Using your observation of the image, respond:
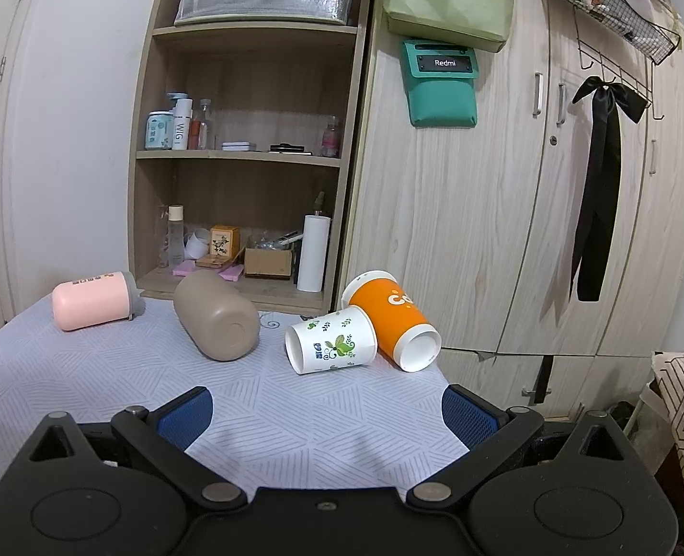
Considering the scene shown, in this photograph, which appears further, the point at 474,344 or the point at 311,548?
the point at 474,344

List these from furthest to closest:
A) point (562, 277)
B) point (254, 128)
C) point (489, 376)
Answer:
point (254, 128) > point (489, 376) > point (562, 277)

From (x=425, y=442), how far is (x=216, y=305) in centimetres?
23.8

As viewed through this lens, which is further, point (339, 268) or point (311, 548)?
point (339, 268)

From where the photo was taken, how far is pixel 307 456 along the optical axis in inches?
9.83

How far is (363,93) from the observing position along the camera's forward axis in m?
0.650

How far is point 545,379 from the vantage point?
803mm

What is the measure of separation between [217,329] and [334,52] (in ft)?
2.411

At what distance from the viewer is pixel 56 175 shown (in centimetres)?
94.8

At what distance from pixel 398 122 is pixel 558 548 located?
67.0 centimetres

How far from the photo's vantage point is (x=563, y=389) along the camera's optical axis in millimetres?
836

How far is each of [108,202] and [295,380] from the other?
1055 mm

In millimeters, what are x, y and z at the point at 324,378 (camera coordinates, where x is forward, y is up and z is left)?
(361, -104, 18)

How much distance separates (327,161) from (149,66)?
0.473m

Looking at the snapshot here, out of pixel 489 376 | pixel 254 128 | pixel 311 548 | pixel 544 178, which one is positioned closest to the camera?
pixel 311 548

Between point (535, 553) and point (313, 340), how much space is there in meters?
0.316

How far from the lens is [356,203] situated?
66.2 cm

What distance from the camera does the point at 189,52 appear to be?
29.11 inches

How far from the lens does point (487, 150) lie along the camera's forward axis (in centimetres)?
63.2

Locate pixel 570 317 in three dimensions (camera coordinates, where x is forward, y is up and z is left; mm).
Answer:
(756, -86, -572)

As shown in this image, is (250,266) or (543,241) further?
(250,266)

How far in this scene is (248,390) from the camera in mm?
320

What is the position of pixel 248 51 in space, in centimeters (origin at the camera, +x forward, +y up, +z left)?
(76.1, 58.9, 22.9)
